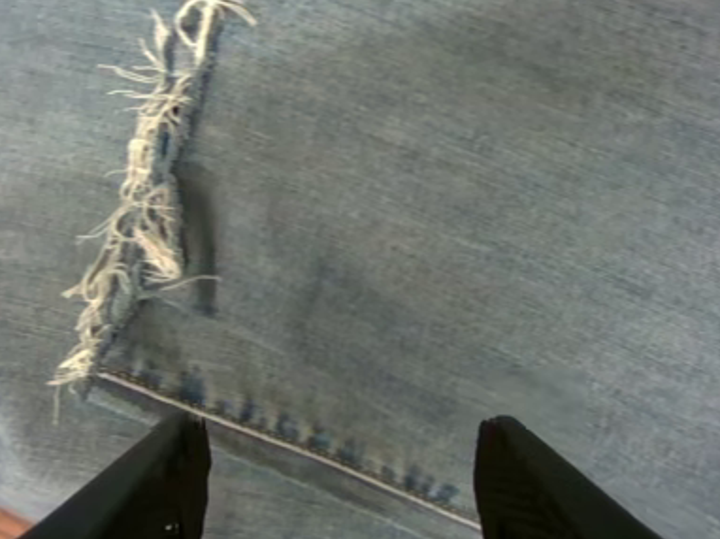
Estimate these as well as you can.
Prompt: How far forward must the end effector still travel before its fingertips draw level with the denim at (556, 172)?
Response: 11.5 centimeters

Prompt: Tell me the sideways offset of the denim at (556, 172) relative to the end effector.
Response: Right: 7.0 centimeters

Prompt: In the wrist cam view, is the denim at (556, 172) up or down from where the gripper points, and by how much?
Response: Up: 0.4 centimeters

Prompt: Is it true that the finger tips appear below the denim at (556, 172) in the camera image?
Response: Yes

